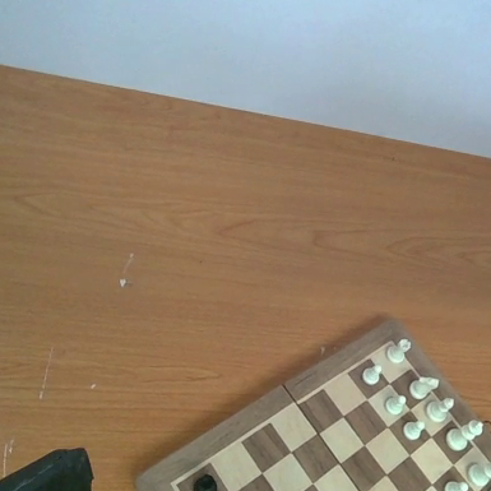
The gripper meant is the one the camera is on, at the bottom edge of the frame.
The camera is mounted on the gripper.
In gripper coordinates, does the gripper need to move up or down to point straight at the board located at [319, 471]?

In the end effector's frame, the vertical direction toward the board located at [319, 471] is down.

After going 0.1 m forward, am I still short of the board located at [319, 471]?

yes

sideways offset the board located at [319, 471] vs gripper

The side-to-side move that centers the gripper on the board located at [319, 471] is 0.002 m to the left.

